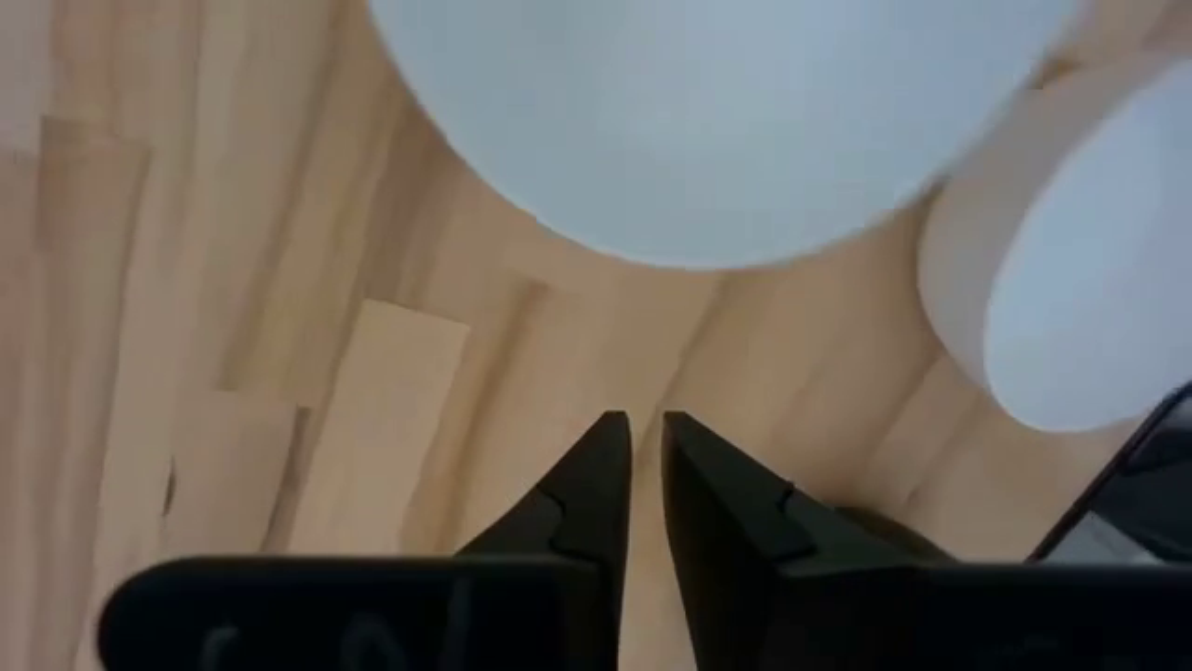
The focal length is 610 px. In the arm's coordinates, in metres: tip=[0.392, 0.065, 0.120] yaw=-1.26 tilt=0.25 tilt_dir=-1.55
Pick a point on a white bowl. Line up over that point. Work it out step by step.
White bowl: at (1056, 235)
Spot straight below the gripper: (545, 254)
Offset right in the image ≈ 0.241 m
Offset up in the image ≈ -0.007 m (measured in the arm's xy plane; from this camera angle, the point appears above the landing spot)
Image right, in the arm's axes = (cos(yaw), sin(yaw)) = (cos(-1.26), sin(-1.26)) = (0.306, -0.952)
Image up, in the arm's axes = (-sin(yaw), cos(yaw)) = (0.952, 0.306)
Move = offset right * image right + offset up * image up = 0.241 * (0.306, -0.952) + (-0.007) * (0.952, 0.306) = (0.067, -0.232) m
New position = tip + move = (0.392, 0.065) + (0.067, -0.232) = (0.459, -0.167) m
Length of the move = sqrt(0.067^2 + (-0.232)^2) = 0.241 m
Lined up to begin with (within 0.02 m)? 0.241 >= 0.02, so no
